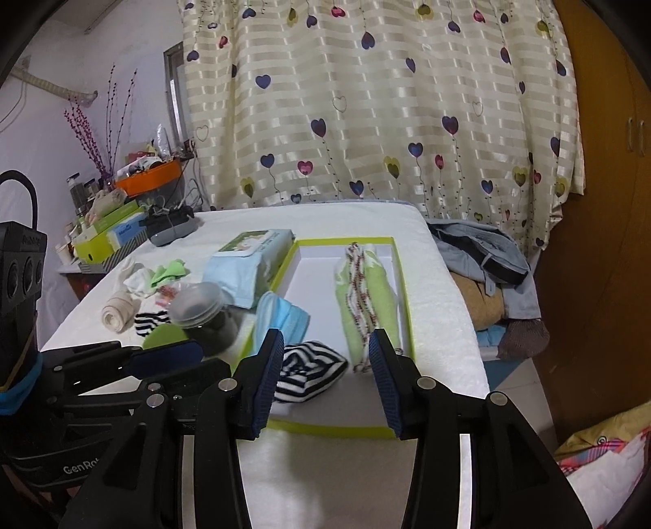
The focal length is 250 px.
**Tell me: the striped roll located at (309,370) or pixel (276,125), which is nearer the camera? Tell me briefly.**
The striped roll located at (309,370) sits closer.

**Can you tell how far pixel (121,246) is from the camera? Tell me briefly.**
The camera is 561 mm from pixel (121,246).

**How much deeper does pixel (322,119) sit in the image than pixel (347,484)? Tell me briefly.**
Looks like 535 mm.

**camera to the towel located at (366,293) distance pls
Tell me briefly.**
206 mm.

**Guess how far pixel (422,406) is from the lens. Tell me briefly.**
It's roughly 69 mm from the lens.

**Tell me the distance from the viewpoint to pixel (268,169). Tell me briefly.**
The camera is 739 mm from pixel (268,169).

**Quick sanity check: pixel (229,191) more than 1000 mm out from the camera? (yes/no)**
no

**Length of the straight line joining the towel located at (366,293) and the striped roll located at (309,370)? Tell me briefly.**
I get 80 mm.

